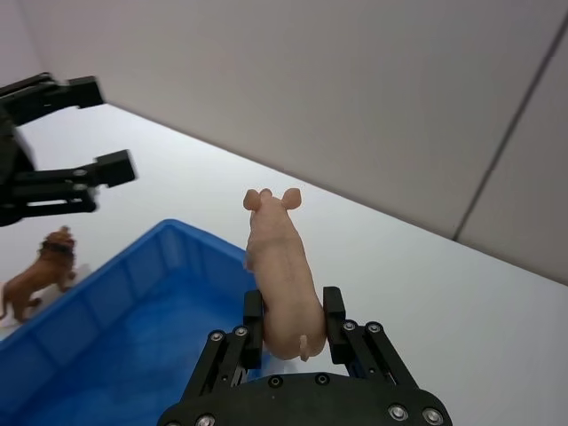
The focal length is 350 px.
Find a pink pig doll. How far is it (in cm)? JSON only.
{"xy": [278, 253], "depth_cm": 16.8}
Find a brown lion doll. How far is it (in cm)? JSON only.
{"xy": [40, 272], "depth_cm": 35.6}
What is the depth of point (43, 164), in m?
0.590
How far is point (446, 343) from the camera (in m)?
0.370
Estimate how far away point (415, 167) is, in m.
0.474
